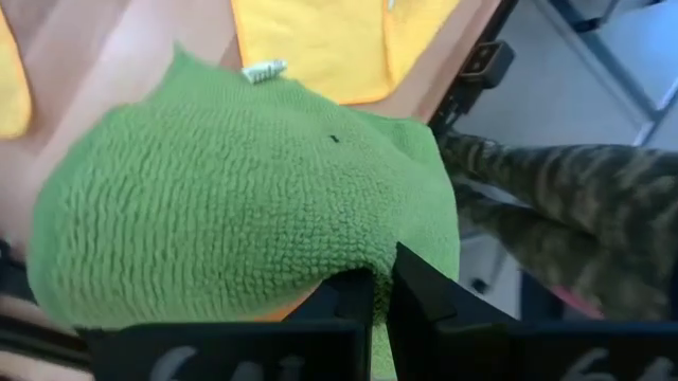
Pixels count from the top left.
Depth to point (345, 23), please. Roughly 36.9 cm.
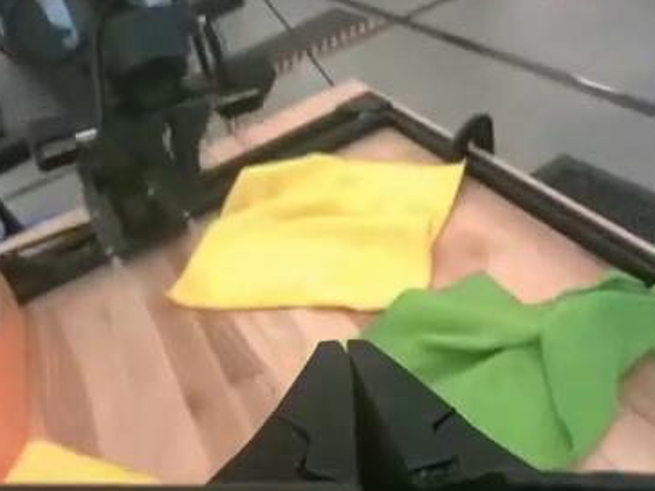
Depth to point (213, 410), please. Roughly 52.4 cm.
